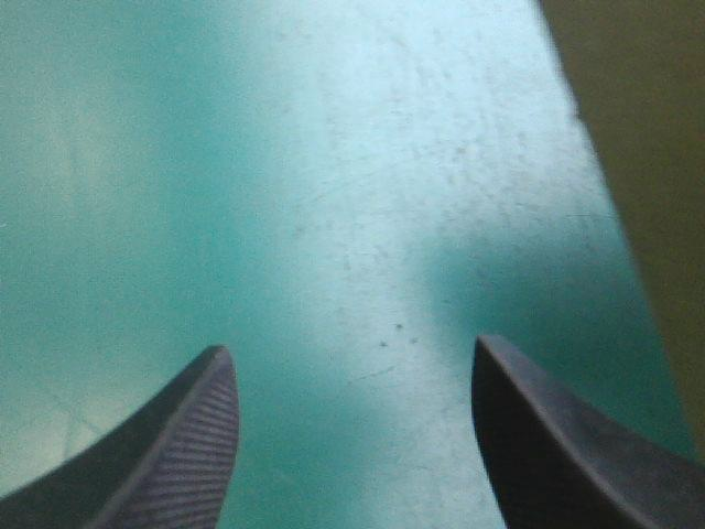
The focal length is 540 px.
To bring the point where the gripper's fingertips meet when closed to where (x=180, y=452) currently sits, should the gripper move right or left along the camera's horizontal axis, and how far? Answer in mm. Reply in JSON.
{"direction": "left", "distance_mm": 28}

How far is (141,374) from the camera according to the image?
29.7 cm

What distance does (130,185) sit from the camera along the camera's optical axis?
0.326 meters

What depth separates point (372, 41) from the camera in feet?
1.166

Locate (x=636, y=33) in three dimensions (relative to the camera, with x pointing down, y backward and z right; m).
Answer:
(-0.132, -0.357, 0.187)

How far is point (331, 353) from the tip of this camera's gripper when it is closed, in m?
0.184

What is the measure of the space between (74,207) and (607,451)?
1.046ft

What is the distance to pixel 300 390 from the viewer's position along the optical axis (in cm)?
29.5

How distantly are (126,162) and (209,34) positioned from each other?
0.100 metres

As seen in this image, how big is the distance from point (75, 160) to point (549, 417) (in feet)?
1.057

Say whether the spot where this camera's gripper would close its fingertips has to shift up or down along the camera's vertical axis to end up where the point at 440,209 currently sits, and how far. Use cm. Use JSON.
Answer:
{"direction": "up", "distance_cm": 4.8}

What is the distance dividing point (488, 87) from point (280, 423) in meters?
0.238

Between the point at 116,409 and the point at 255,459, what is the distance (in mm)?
79

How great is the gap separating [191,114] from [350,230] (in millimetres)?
124

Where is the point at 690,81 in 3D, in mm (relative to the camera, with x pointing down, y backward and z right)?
(-99, -348, 216)

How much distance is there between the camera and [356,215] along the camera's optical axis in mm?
323

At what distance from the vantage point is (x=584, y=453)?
0.240 ft

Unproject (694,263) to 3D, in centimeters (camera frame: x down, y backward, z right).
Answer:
(1.5, -31.6, 19.9)

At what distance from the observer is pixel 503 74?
0.349m

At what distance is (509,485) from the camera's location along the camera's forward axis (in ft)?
0.323

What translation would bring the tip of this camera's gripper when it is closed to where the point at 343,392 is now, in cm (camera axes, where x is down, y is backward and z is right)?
(5.3, -17.5, -0.4)

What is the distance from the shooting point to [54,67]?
1.138 feet
